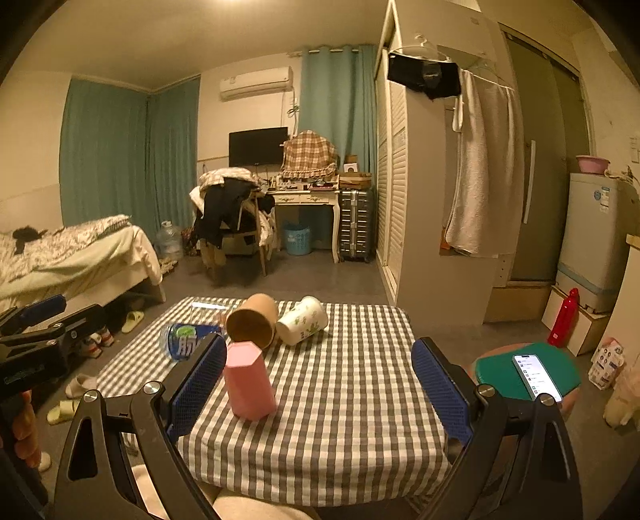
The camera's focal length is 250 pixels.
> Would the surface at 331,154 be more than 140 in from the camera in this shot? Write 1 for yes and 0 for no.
0
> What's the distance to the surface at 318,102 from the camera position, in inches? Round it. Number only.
92
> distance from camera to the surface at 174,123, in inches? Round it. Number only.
104
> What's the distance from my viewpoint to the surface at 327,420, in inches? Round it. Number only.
11
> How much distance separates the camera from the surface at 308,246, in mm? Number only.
2707
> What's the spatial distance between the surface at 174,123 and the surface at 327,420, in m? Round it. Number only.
3.91
